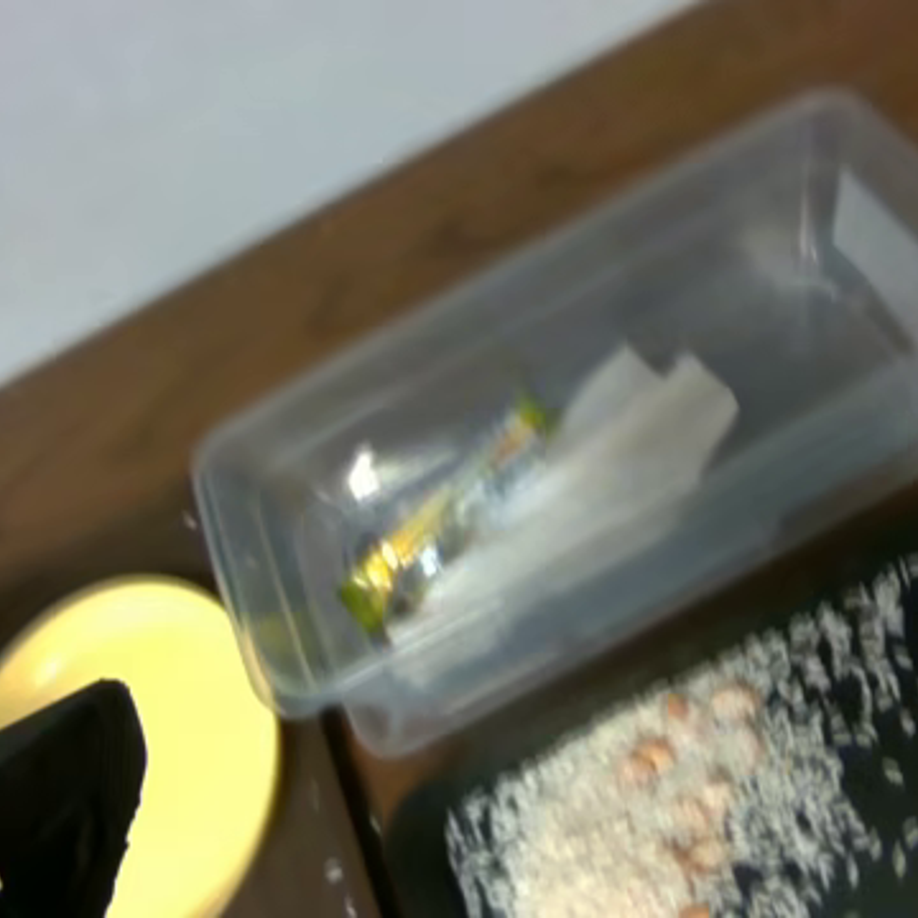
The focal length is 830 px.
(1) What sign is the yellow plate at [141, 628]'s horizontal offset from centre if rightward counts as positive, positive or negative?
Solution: negative
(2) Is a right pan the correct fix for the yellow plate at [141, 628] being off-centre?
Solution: no
